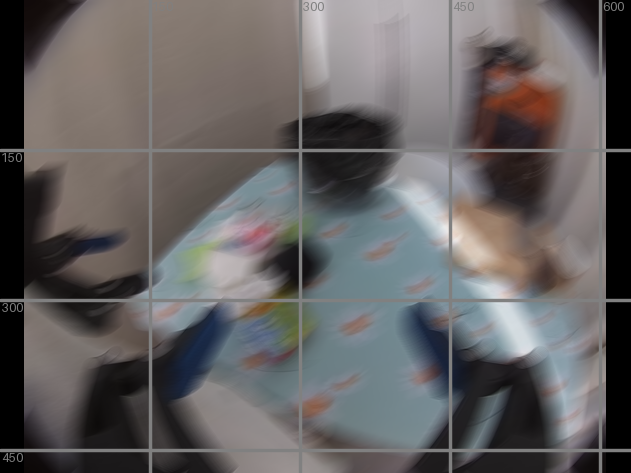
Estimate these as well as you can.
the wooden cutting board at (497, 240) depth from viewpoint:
38.1 centimeters.
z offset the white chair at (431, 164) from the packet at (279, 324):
32.2 centimeters.
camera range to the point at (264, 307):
31.0 centimeters.
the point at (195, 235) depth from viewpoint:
48.9 centimeters.
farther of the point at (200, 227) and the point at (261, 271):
The point at (200, 227).
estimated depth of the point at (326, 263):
40.1 centimeters.
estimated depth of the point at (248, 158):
92.2 centimeters.
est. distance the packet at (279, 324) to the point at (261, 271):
8.6 centimeters.
